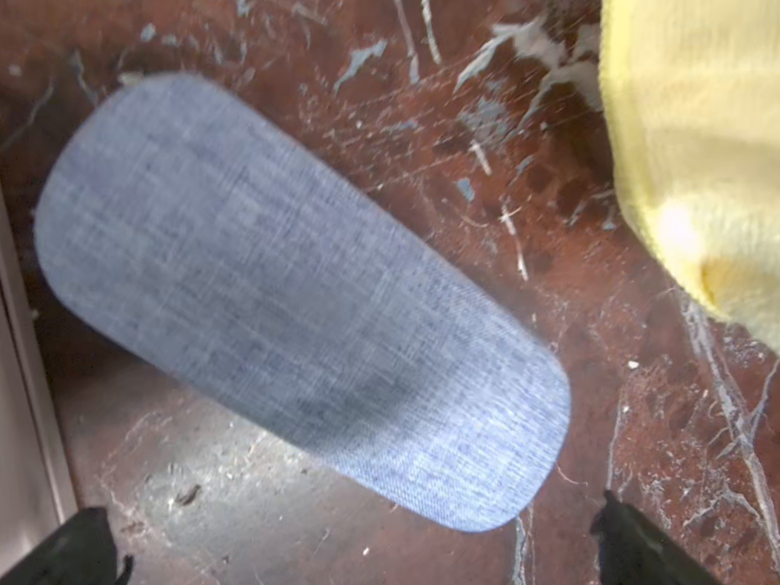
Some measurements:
- Is the width of the oblong grey-blue fabric eyeglass case at pixel (210,247) small enough for fingers that open to 1.2 inches? (yes/no)
- No.
- In which horizontal direction must the oblong grey-blue fabric eyeglass case at pixel (210,247) be translated to be centred in the frame?
- Right.
